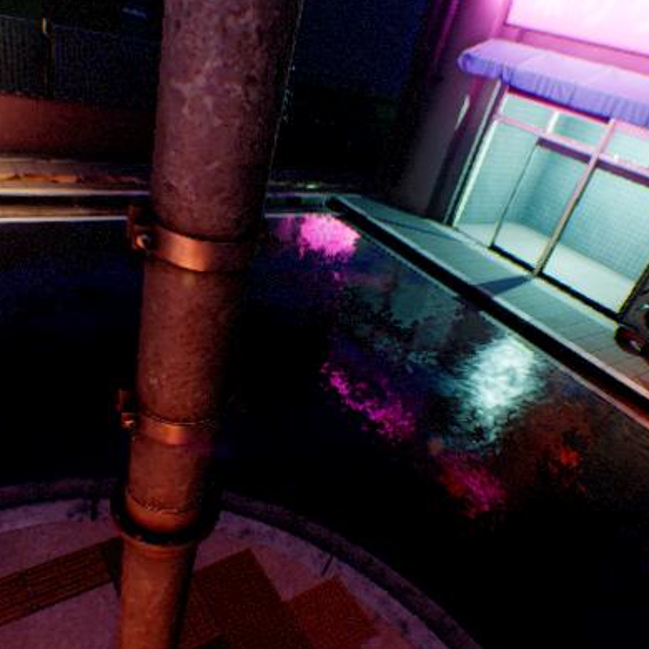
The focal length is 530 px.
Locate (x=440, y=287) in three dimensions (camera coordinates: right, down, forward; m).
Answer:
(2.11, -0.67, 10.06)

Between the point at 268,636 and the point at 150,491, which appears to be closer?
the point at 150,491

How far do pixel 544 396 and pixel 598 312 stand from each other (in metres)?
3.65

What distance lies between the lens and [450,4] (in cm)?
1115

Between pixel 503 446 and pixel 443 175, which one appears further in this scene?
pixel 443 175

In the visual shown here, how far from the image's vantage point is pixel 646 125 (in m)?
8.51

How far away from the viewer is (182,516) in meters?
1.29

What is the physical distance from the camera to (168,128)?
2.79 feet

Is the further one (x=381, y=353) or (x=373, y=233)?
(x=373, y=233)

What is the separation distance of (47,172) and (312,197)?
5.42 m

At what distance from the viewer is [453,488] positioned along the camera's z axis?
5522 mm

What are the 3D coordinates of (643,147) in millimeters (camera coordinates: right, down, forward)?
(6855, -3803, 12189)

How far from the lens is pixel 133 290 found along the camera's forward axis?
7.26 metres

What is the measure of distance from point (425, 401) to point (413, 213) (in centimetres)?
725

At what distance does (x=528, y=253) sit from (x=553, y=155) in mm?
2998

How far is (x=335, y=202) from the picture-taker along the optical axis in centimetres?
1252

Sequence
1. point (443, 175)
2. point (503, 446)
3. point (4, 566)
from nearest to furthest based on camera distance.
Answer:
point (4, 566) → point (503, 446) → point (443, 175)

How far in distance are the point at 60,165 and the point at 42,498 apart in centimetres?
788

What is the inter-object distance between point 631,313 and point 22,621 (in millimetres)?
10068

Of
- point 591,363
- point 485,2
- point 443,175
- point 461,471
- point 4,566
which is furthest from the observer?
point 443,175

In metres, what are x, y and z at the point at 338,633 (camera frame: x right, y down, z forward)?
(0.09, 2.17, 3.63)

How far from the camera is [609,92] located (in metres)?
9.14

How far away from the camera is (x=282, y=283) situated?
8572 millimetres
